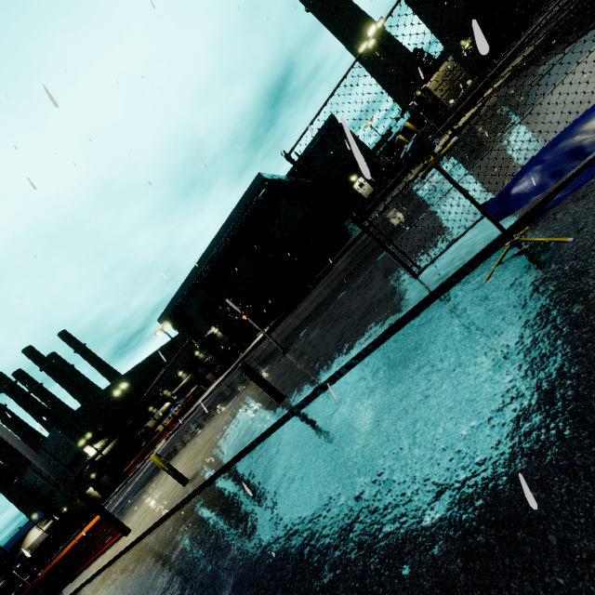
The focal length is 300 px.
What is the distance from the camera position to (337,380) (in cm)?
505

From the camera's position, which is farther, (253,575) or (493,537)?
(253,575)

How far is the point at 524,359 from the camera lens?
2.27 metres

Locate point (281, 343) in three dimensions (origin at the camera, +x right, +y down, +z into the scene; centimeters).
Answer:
(-87, 246, 1588)

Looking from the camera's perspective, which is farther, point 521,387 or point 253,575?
point 253,575

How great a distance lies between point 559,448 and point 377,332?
3.11 metres

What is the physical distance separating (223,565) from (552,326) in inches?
174

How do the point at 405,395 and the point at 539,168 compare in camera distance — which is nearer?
the point at 405,395

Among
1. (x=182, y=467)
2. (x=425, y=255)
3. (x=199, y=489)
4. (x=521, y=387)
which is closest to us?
(x=521, y=387)

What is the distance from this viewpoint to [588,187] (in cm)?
322

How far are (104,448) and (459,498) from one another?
65.6 m

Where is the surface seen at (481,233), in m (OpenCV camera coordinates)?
(2.63, -0.91, 4.27)

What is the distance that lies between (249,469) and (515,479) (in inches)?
185

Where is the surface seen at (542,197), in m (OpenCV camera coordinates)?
(2.94, -1.20, 3.57)

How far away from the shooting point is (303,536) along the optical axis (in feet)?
9.34

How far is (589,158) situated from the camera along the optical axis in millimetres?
3336

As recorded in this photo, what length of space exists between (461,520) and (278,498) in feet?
8.61

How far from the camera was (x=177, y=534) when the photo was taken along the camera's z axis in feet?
20.0

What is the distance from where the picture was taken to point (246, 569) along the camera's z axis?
3.21 m

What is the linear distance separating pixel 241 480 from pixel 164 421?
52038mm

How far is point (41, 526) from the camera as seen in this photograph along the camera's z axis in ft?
243

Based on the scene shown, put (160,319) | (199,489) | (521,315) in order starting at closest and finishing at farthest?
(521,315)
(199,489)
(160,319)

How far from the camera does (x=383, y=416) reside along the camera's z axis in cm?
321
